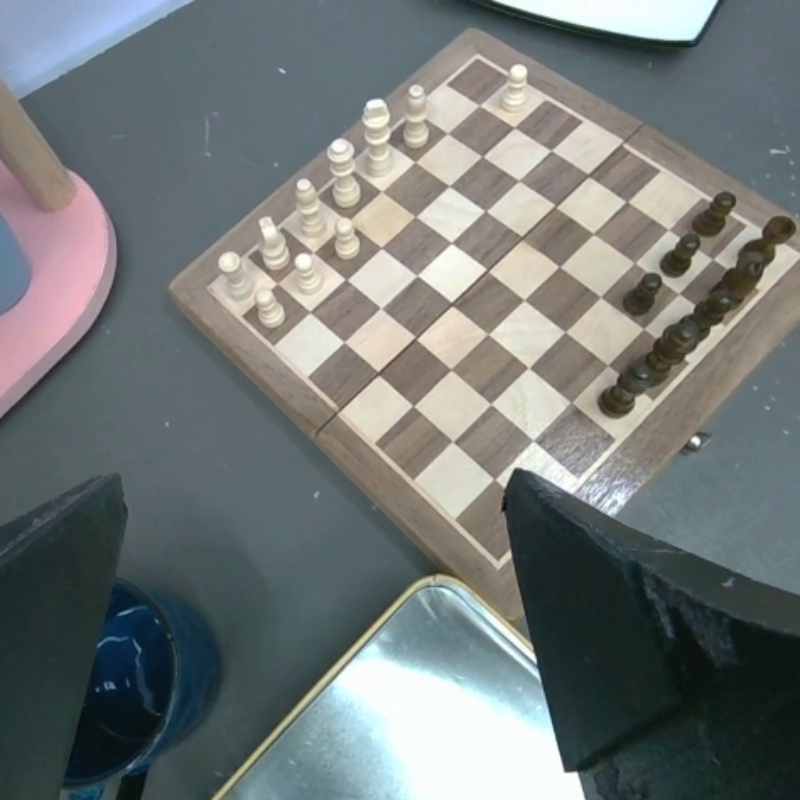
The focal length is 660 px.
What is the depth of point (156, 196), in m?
0.48
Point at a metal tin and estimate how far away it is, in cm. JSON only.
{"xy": [427, 718], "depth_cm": 33.6}
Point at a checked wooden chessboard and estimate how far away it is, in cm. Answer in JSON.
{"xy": [451, 358], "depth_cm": 37.7}
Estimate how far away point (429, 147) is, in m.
0.43
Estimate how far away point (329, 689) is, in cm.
34.6
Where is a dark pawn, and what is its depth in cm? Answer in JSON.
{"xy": [709, 220], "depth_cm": 37.1}
